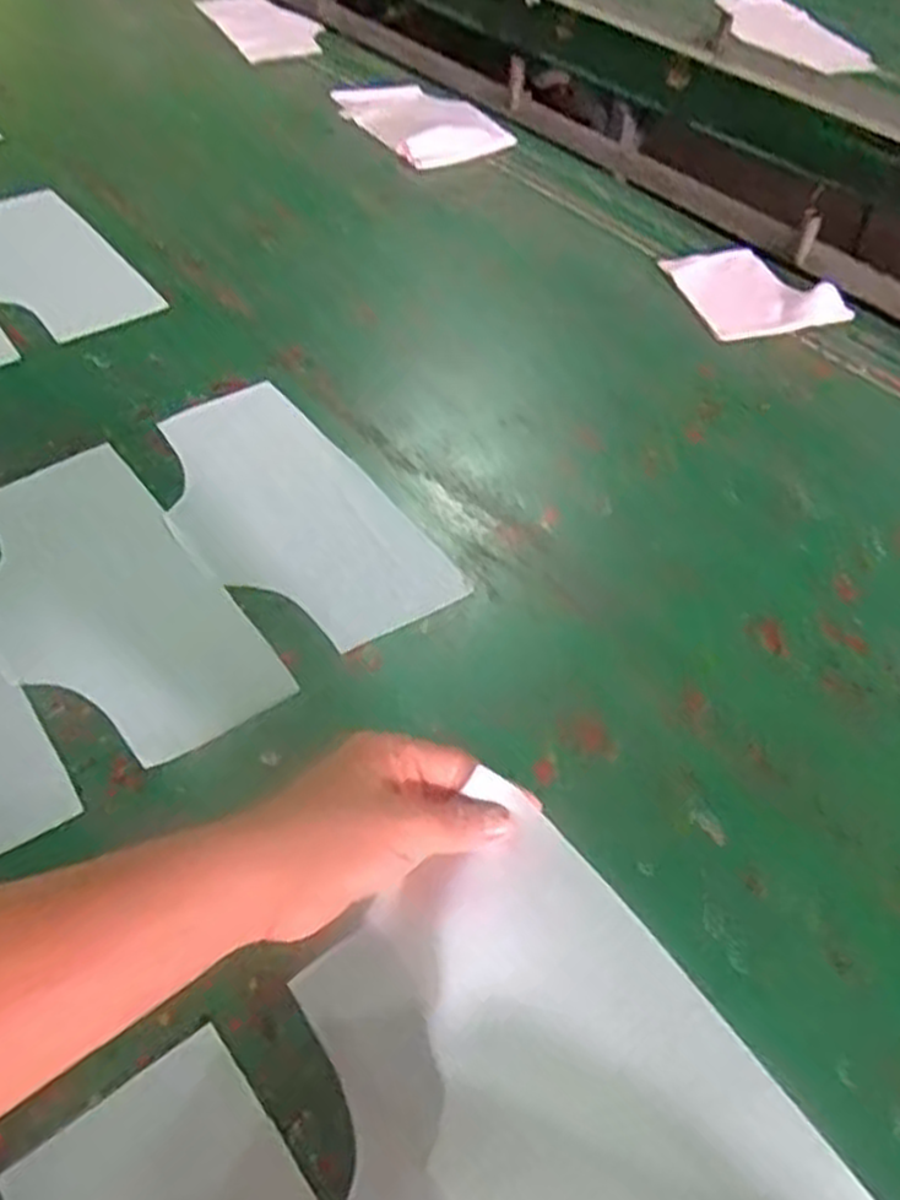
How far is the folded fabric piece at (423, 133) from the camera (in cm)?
136.5
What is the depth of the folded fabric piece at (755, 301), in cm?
104.9
